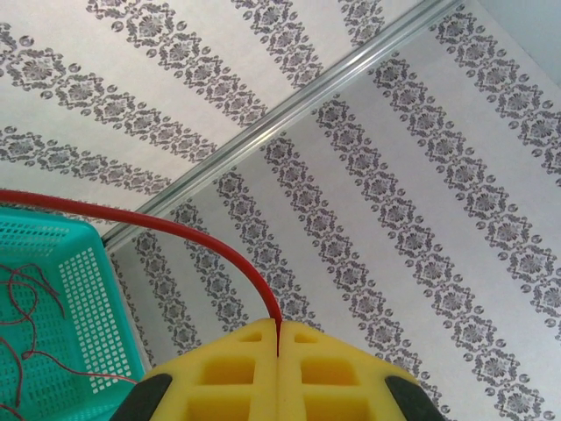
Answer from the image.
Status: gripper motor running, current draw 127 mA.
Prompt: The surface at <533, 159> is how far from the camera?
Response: The surface at <533, 159> sits about 565 millimetres away.

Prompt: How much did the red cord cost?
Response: The photo can't tell us the price of the red cord.

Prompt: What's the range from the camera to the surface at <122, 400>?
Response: Roughly 553 millimetres from the viewpoint.

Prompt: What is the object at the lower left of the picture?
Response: It is a teal plastic basket with small holes in its sides.

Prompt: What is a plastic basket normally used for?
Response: Holding and carrying things

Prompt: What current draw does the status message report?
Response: 127 mA

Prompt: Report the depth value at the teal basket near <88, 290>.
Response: Close to 643 millimetres.

